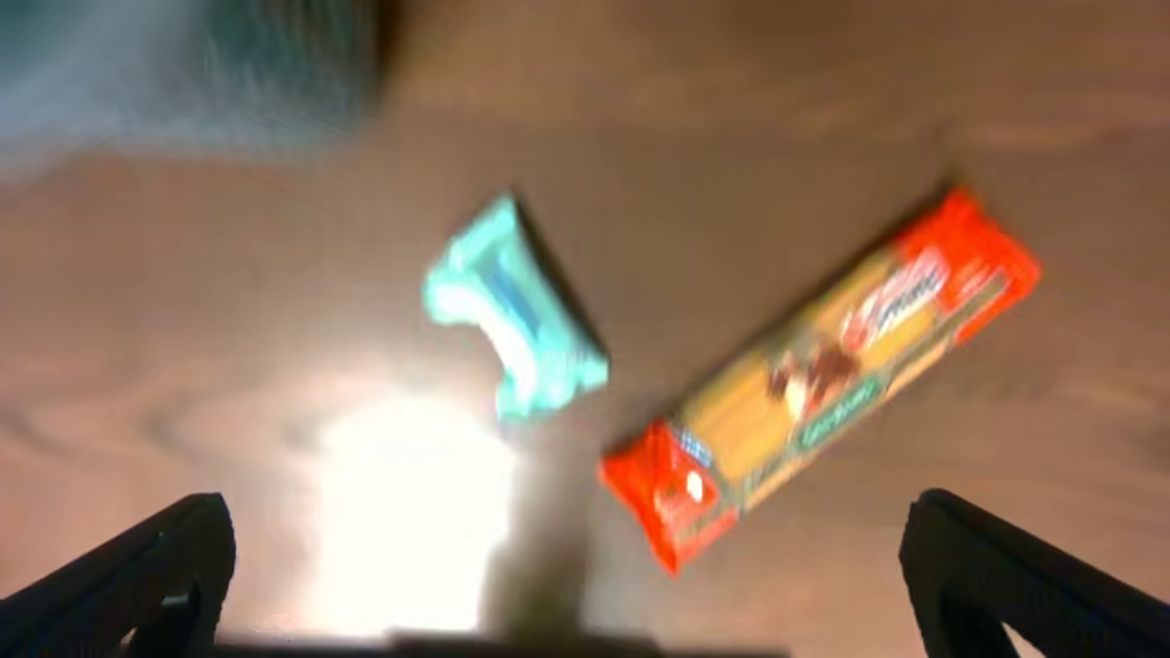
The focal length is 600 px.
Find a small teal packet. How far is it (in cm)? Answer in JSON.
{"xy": [518, 313], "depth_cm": 35.9}
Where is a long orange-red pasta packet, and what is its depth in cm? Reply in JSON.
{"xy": [825, 373], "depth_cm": 38.3}
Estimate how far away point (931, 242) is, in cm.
37.9
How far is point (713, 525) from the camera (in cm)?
39.6
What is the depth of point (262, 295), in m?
0.40
